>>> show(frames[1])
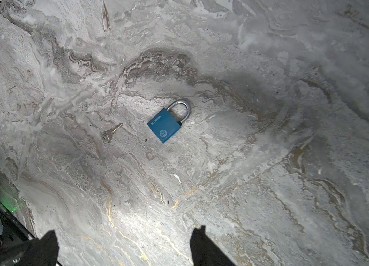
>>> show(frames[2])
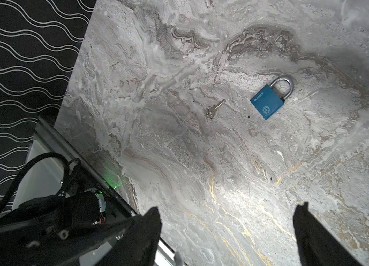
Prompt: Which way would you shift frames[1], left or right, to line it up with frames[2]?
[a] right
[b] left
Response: a

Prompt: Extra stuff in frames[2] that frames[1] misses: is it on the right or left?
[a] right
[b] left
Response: b

